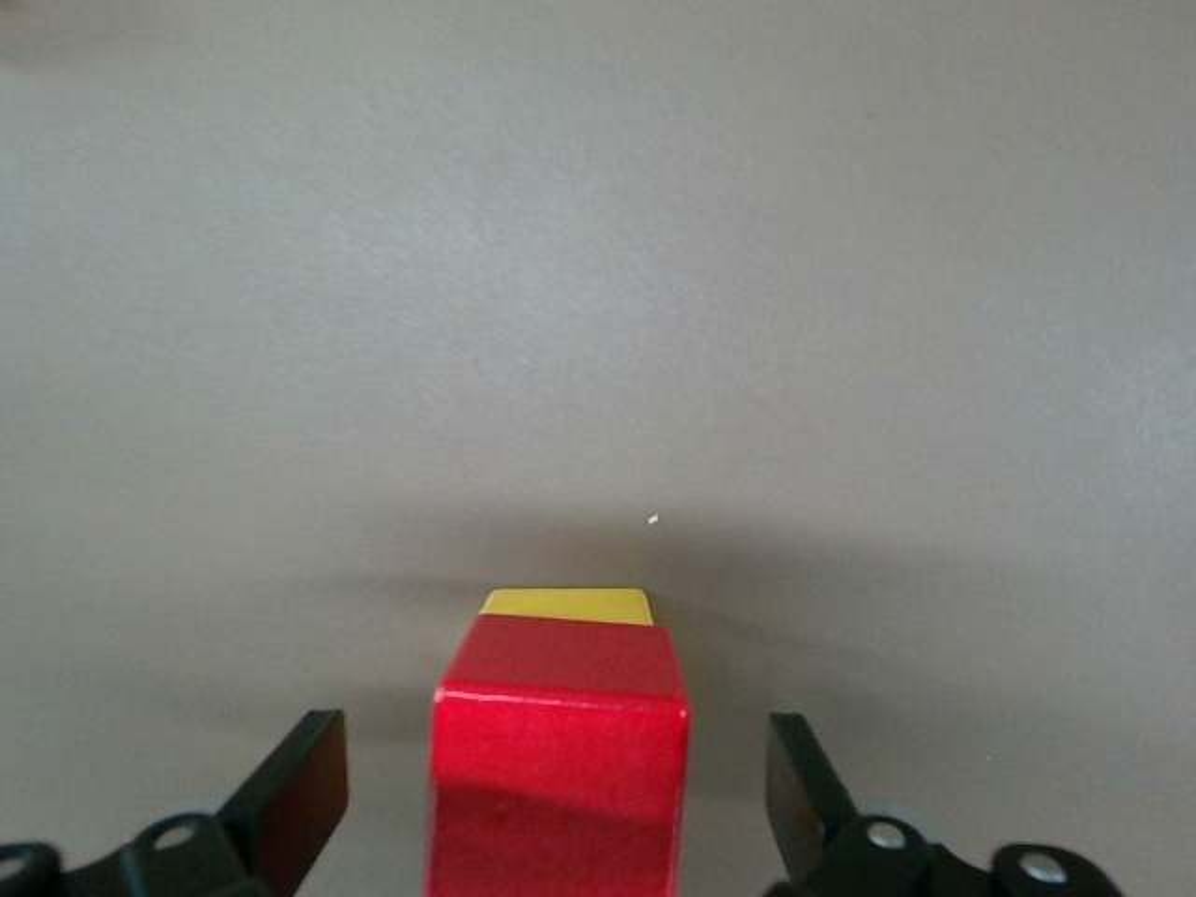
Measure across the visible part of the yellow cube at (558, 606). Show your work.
Actual size ≈ 4.9 cm
Opposite edges: (483, 606), (649, 606)
Size in pixels = 649 - 483 = 166 px
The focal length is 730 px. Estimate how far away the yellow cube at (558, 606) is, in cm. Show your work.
Distance = focal length · actual size / size in pixels = 730 · 4.9 / 166 = 21.5 cm
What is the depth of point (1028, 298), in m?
0.23
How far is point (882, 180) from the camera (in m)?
0.23
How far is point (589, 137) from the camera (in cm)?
22.4
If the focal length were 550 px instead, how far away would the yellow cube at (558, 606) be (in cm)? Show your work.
Distance = focal length · actual size / size in pixels = 550 · 4.9 / 166 = 16.2 cm
